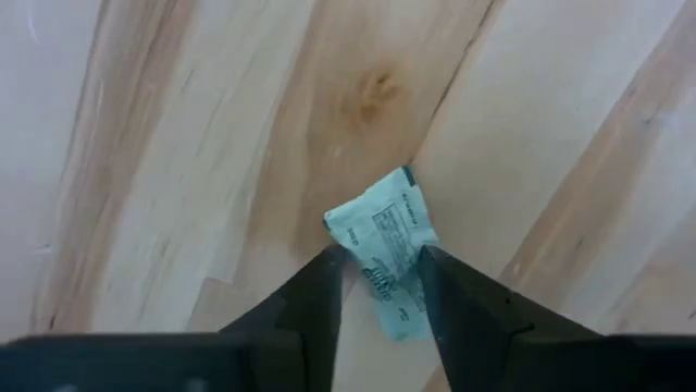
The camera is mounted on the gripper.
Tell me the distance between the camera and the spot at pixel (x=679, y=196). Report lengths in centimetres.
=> The depth is 11.0 cm.
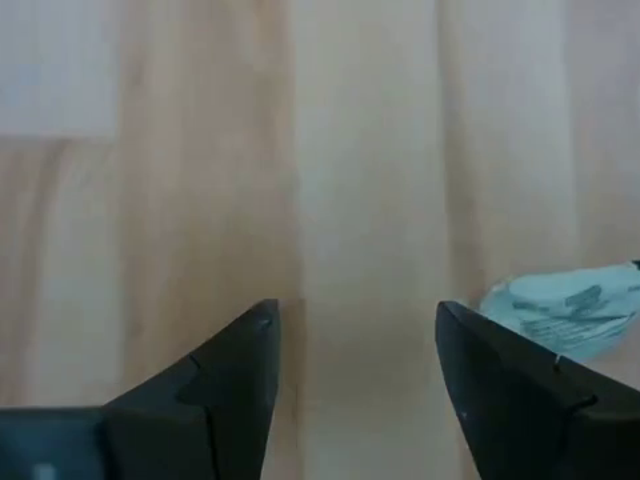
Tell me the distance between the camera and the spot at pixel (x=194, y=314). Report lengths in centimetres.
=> The depth is 10.2 cm.
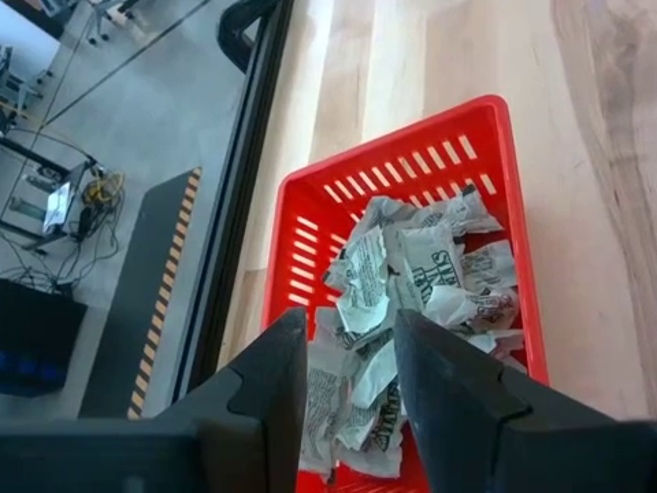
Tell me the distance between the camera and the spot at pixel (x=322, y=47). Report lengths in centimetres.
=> The depth is 36.1 cm.
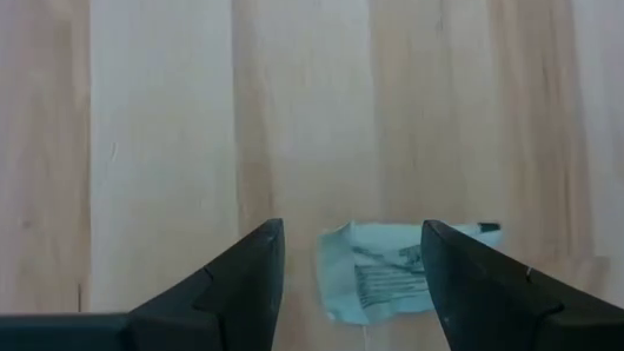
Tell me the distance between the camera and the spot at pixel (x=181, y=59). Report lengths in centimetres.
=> The depth is 12.1 cm.
